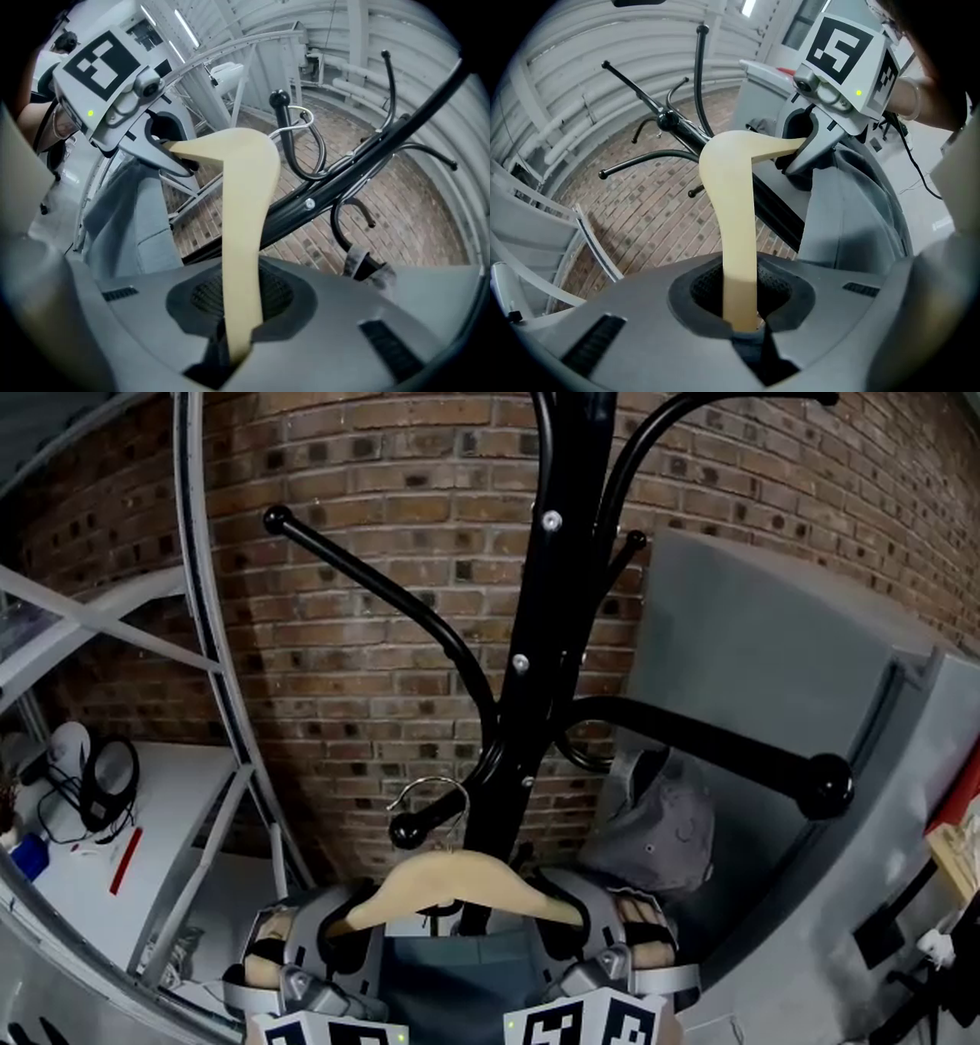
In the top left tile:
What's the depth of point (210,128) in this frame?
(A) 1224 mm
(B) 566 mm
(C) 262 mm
A
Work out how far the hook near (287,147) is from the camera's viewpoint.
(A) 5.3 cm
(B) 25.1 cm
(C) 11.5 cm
C
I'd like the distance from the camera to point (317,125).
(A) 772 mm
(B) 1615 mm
A
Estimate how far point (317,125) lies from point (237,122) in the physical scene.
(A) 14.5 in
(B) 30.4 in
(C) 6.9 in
B
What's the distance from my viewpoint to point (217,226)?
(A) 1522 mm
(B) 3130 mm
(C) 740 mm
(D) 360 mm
C
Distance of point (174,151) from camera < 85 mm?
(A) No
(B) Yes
A
